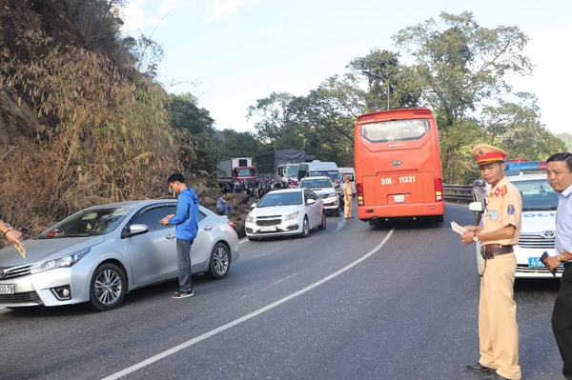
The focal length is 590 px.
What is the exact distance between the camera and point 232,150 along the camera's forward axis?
77938 mm

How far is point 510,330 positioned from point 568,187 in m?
1.22

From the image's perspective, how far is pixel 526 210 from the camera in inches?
355

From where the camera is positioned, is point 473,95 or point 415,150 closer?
point 415,150

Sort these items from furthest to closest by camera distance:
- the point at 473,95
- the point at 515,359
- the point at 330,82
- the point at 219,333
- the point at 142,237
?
the point at 330,82, the point at 473,95, the point at 142,237, the point at 219,333, the point at 515,359

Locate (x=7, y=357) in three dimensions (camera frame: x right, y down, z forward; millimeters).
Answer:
(-2885, 1736, 6129)

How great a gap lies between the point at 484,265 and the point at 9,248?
683 cm

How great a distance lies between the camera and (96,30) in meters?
29.8

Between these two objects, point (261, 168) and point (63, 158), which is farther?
point (261, 168)

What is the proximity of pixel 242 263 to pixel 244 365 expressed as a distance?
773cm

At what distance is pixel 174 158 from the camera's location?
1848cm

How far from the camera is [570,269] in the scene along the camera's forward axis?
421 centimetres

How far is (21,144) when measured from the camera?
53.3 ft

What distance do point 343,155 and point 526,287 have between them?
205 ft

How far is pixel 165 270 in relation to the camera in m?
9.45

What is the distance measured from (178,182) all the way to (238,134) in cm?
7048

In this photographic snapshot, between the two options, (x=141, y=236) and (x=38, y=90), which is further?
(x=38, y=90)

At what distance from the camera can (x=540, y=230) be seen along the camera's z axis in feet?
26.3

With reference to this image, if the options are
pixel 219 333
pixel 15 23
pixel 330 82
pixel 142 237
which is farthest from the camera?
pixel 330 82

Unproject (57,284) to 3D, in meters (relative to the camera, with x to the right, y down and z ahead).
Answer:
(-2.98, 1.23, 7.73)

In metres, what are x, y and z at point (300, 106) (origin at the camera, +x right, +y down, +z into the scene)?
(1.75, -9.92, 70.06)

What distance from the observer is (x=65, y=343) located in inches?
261

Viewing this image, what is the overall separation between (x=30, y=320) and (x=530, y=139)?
130 feet
